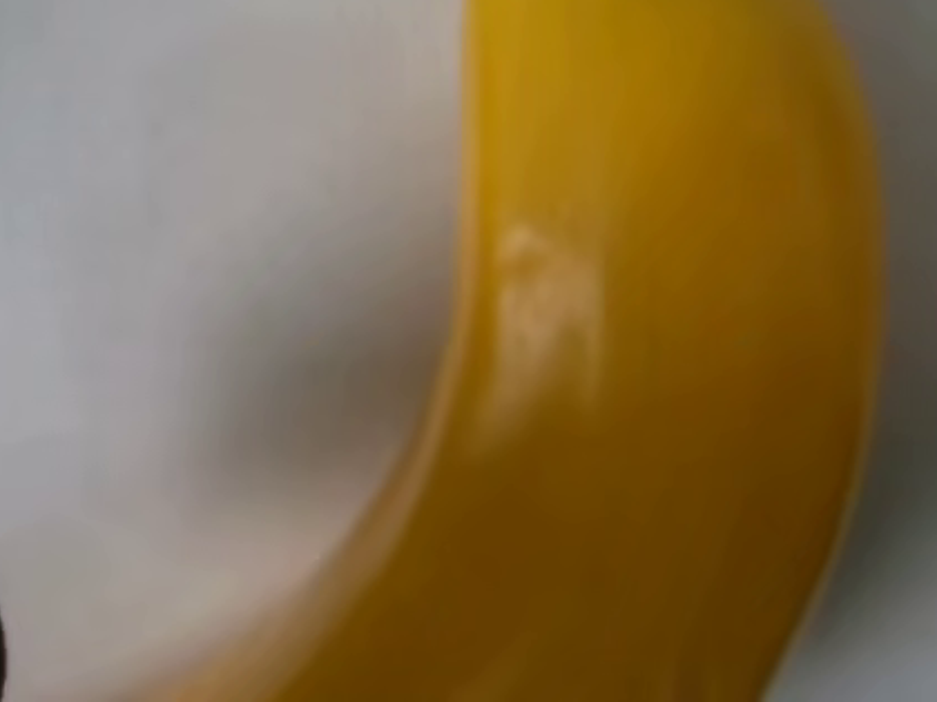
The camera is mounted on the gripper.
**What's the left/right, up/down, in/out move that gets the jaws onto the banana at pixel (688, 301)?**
For the tool tip to get to the banana at pixel (688, 301), move it 1.5 cm to the right, 2.1 cm up and 0.1 cm forward.

